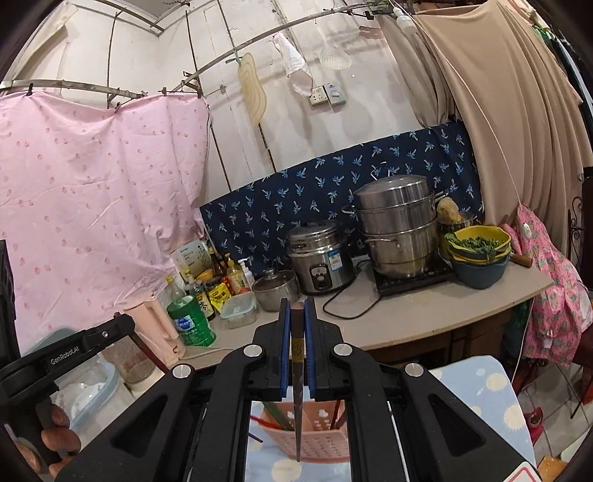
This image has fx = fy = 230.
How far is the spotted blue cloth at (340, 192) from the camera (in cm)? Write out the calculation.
True size ≈ 50.3 cm
Edges: (328, 154), (360, 254)
Size in pixels = √((360 - 328)² + (254 - 154)²) = 105 px
Depth = focal length · true size / size in pixels = 230 · 50.3 / 105 = 110.2 cm
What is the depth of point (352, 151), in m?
0.943
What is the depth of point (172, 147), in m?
0.932
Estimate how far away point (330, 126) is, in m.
1.035
